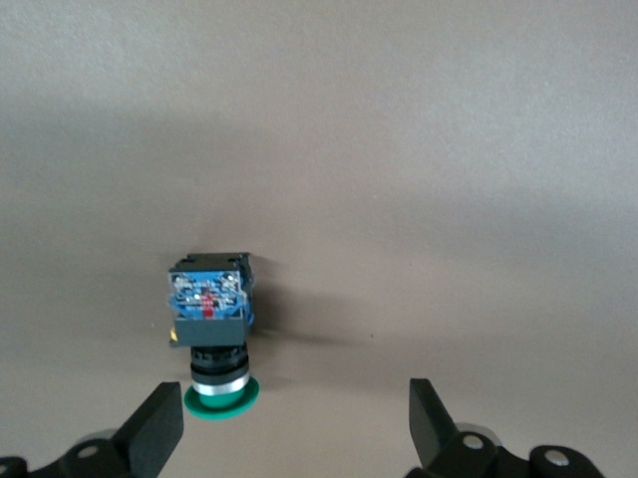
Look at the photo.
The surface at [71, 23] is how far from the camera (meters)?
Answer: 0.166 m.
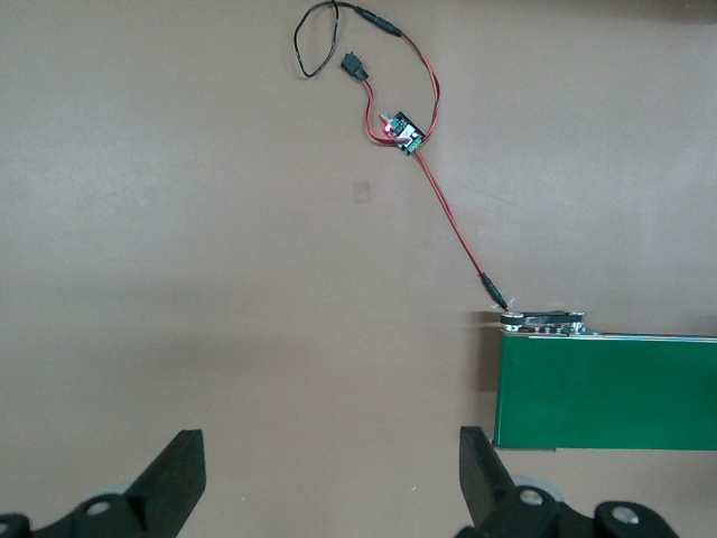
The surface at [245, 215] is how far from the camera (meters)?
Answer: 0.587 m.
